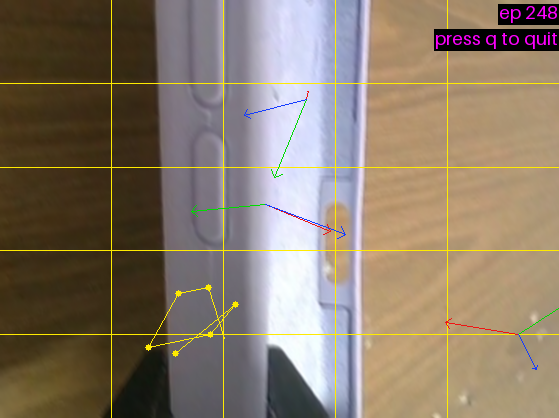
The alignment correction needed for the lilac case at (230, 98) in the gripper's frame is 0 cm to the right and 5 cm up.
